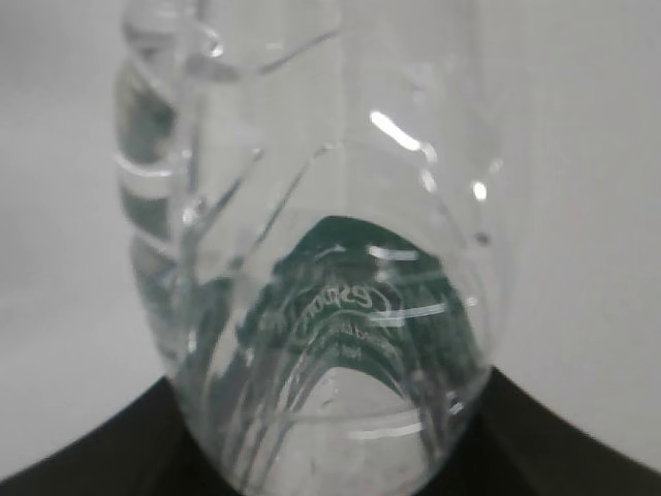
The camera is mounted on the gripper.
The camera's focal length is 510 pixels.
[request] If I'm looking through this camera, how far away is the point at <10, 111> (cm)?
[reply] 20.4cm
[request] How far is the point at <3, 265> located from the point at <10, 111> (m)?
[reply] 0.063m
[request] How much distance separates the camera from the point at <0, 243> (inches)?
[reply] 8.3in
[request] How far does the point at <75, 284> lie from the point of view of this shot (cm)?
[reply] 25.4cm
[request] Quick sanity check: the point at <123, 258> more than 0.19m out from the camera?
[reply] yes
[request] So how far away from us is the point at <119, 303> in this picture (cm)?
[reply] 28.8cm
